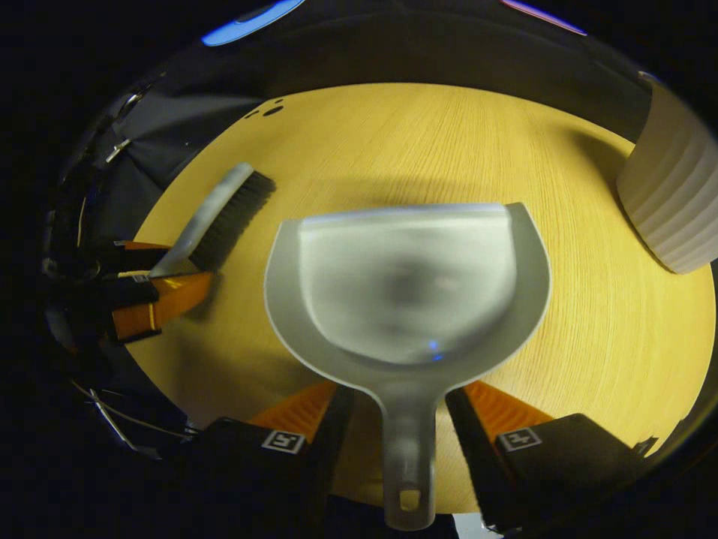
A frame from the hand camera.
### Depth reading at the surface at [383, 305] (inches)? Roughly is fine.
6 inches

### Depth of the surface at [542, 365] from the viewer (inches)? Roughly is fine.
5 inches

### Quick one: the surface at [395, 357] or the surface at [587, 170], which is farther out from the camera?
the surface at [587, 170]

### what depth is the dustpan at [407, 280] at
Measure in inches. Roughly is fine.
6 inches

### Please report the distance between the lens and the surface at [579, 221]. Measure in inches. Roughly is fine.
6 inches

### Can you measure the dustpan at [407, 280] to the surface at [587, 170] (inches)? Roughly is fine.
12 inches

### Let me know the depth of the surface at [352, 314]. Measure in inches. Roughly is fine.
6 inches

